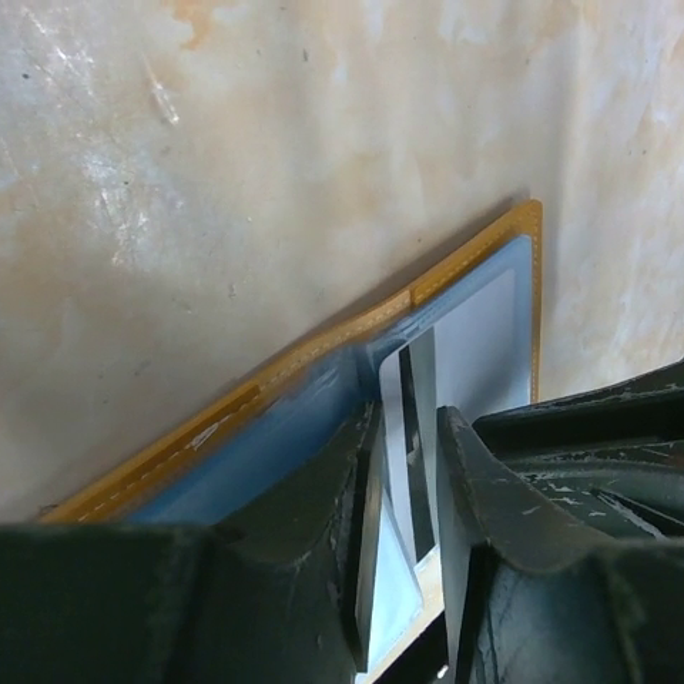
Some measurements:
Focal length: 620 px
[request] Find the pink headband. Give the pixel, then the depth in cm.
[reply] not found
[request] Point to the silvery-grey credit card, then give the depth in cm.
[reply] [476, 349], 17.7 centimetres
